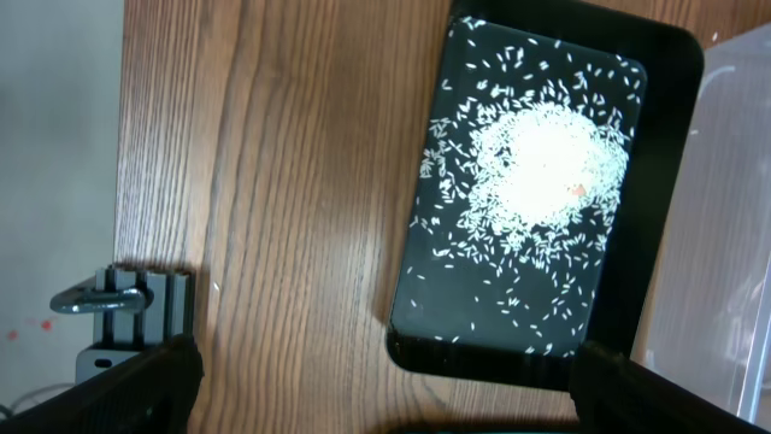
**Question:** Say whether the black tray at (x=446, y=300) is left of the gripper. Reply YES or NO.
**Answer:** NO.

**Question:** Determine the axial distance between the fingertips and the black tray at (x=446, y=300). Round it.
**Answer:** 7 inches.

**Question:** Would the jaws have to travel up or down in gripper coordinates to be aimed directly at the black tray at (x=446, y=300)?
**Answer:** Down.

